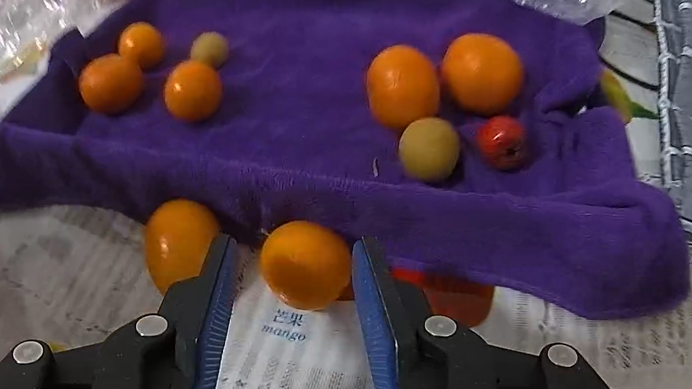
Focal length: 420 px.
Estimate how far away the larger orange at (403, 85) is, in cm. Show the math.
Actual size ≈ 3.4 cm
Edge pixels: (368, 99), (436, 73)
Size in pixels = √((436 − 368)² + (99 − 73)²) = 73 px
Depth = focal length × actual size / size in pixels = 420 × 3.4 / 73 = 19.6 cm
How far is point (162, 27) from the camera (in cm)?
32.3
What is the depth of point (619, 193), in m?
0.114
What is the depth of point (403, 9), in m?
0.281
